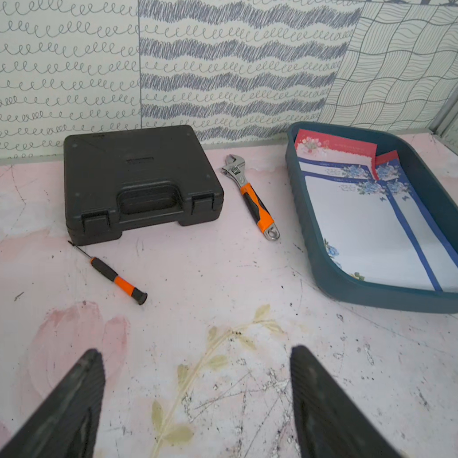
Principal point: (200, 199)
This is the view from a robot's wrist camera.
Give the vector from the gripper fingertips to the orange-and-black tool handle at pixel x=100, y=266 in meters, in the camera frame with x right, y down, z forward.

[-0.130, 0.039, 0.308]

